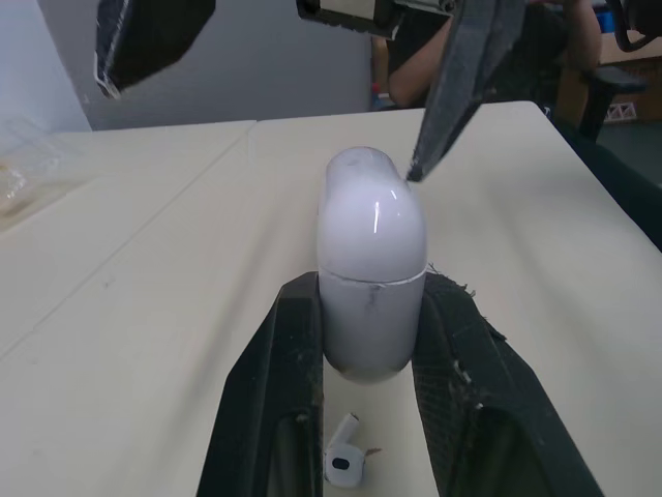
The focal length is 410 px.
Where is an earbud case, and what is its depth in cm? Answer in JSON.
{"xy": [370, 258], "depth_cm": 7.0}
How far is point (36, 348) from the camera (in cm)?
26.3
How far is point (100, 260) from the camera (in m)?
0.349
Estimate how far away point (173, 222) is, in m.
0.392
